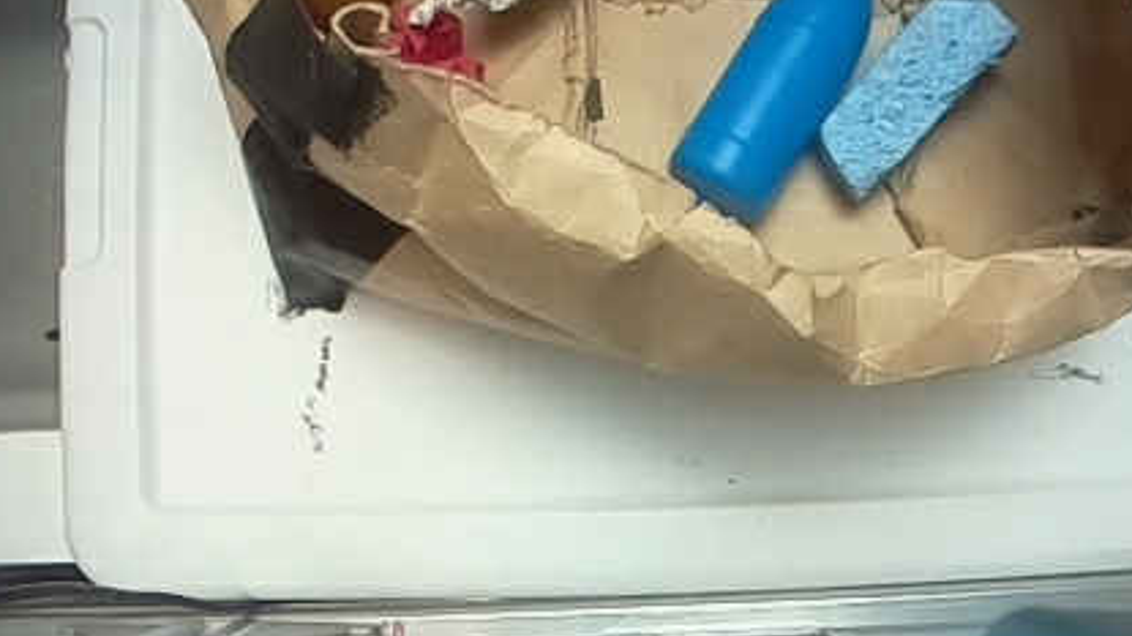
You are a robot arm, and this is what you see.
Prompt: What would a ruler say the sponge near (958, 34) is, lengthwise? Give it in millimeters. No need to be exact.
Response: Approximately 70 millimetres

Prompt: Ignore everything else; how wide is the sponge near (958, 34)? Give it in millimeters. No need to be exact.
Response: Approximately 26 millimetres

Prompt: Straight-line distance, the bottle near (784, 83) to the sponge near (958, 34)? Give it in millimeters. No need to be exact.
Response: Approximately 58 millimetres

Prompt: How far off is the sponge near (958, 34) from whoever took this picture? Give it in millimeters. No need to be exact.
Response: Approximately 269 millimetres

